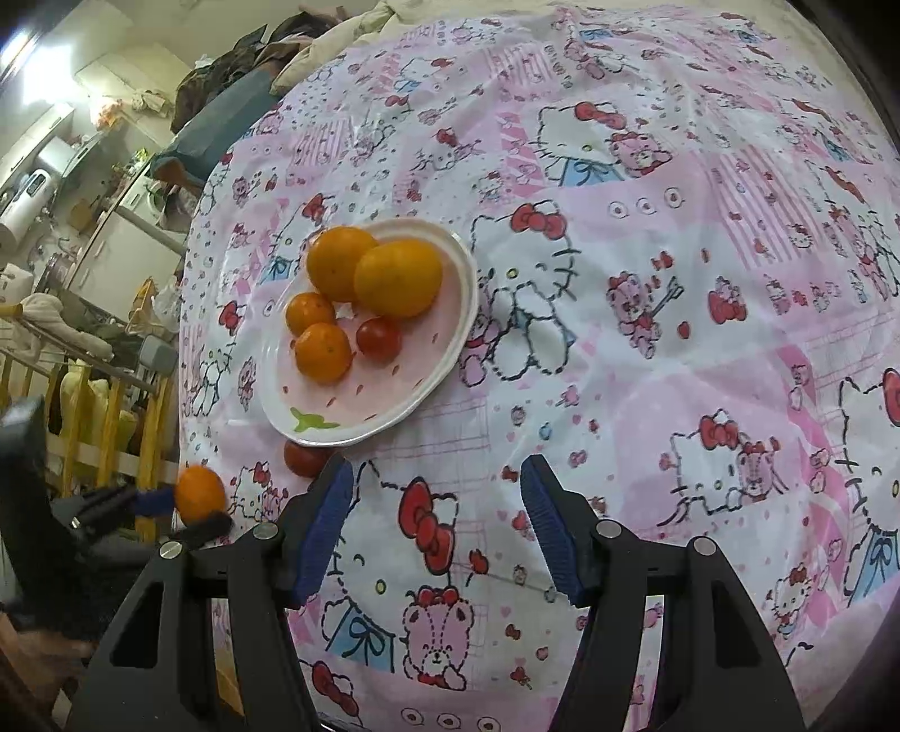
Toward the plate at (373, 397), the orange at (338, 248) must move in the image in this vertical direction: down.
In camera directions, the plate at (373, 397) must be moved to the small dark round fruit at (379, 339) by 0.01 meters right, 0.04 meters up and 0.01 meters back.
